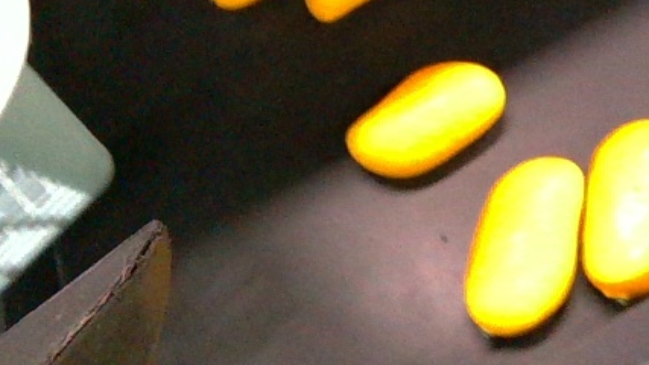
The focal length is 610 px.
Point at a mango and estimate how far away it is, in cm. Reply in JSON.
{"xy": [424, 117], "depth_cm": 39.1}
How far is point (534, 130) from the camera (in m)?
0.406
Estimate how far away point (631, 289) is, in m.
0.316
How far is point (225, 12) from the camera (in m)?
0.519
